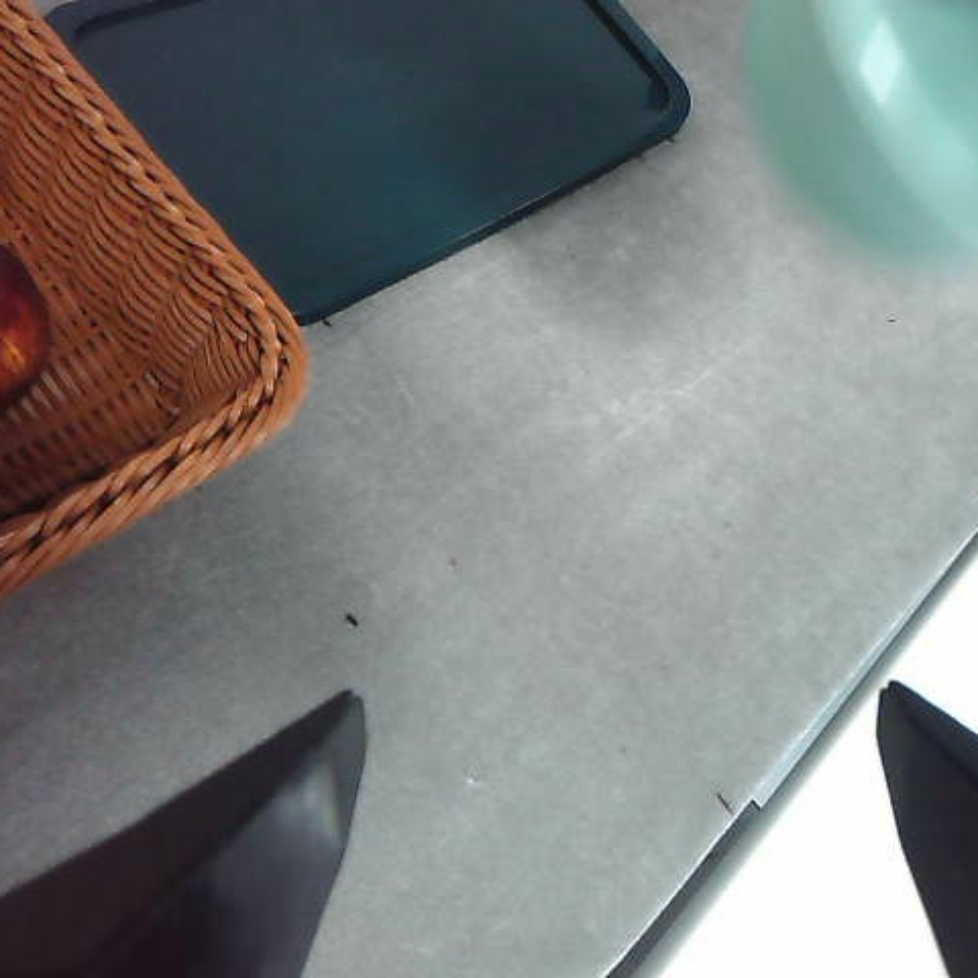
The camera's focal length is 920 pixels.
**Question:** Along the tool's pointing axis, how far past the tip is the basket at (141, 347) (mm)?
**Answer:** 219

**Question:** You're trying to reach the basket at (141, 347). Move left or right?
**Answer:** left

